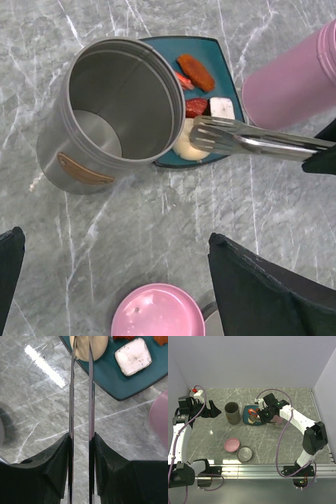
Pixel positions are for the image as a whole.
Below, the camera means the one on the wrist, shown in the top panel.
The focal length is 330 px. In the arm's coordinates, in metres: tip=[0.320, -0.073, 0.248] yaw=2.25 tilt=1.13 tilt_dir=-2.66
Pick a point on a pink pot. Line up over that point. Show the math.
Pink pot: pixel (303, 79)
Where the gripper would land: (42, 255)
Gap right in the image ≈ 0.302 m
Gap up in the image ≈ 0.232 m
Image right, in the arm's axes = (cos(yaw), sin(yaw)) = (cos(2.25), sin(2.25)) = (-0.628, 0.778)
Image up, in the arm's axes = (-sin(yaw), cos(yaw)) = (-0.778, -0.628)
Move = gap right × image right + gap up × image up = 0.302 × (-0.628, 0.778) + 0.232 × (-0.778, -0.628) = (-0.370, 0.089) m
Goal = tip + move = (0.320, -0.073) + (-0.370, 0.089) = (-0.050, 0.016) m
Length of the move = √((-0.370)² + 0.089²) = 0.381 m
Lined up to begin with (within 0.02 m)? 0.381 ≥ 0.02, so no
